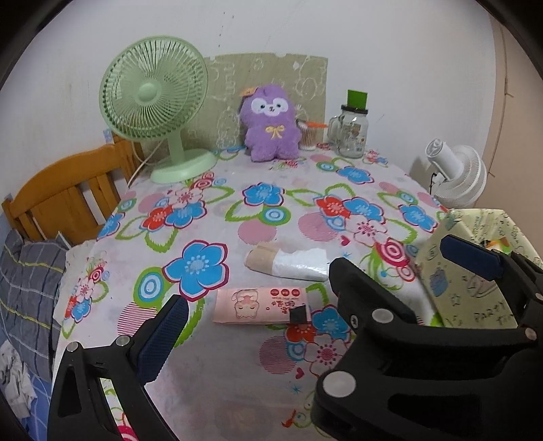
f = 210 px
Q: Name the smaller of the two real objects: the purple plush toy or the pink card.
A: pink card
Q: With the green desk fan at pixel (153,88) as the destination, does the purple plush toy travel closer to the camera or farther from the camera?
A: closer
Q: Seen from the camera, does the pink card have to move closer or farther to get over to the white fan at pixel (449,187)?
A: farther
Q: With the gripper camera fixed, should the white fan at pixel (449,187) be shifted right or left to centre it horizontally?
A: left
Q: in this photo, which way does the green desk fan at pixel (153,88) have to slide to end up at the purple plush toy: right or left?
A: right
Q: Toward the pink card: must the white fan at pixel (449,187) shift left or right in the frame?
A: left
Q: Image question: is the white fan at pixel (449,187) up or down from the green desk fan at pixel (153,88)?
A: down
